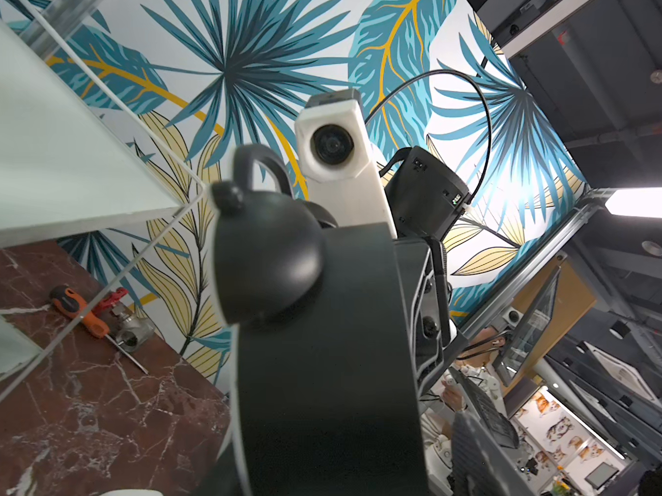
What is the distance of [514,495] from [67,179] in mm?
231

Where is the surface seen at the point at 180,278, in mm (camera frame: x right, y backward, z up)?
(-325, -757, -61)

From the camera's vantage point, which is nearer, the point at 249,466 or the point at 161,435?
the point at 249,466

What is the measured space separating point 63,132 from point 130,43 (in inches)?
23.49

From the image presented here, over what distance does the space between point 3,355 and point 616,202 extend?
3.142 ft

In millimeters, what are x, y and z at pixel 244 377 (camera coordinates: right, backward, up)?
(-17, -67, -24)

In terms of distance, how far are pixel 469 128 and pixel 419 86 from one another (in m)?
0.14

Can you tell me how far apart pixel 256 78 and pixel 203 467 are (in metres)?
0.68

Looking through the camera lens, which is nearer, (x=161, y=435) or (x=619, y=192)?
(x=161, y=435)

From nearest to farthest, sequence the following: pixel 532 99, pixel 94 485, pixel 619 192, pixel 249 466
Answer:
pixel 249 466, pixel 94 485, pixel 619 192, pixel 532 99

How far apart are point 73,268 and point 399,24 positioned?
794mm

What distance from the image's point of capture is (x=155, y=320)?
2.519 feet

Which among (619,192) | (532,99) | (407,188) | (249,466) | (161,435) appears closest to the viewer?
(249,466)

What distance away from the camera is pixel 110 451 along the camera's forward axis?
48.0 centimetres

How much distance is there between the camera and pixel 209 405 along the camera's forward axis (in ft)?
2.25

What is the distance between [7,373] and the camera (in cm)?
28.2

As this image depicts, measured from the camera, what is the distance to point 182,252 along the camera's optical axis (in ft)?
2.45

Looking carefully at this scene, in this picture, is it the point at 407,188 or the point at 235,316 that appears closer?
the point at 235,316

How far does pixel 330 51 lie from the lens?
687 mm

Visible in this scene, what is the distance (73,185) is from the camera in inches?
7.39

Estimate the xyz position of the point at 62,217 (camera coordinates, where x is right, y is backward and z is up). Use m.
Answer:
(-0.121, -0.161, 0.013)

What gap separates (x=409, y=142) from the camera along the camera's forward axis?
71.9 cm

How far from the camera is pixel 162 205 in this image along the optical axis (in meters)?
0.27
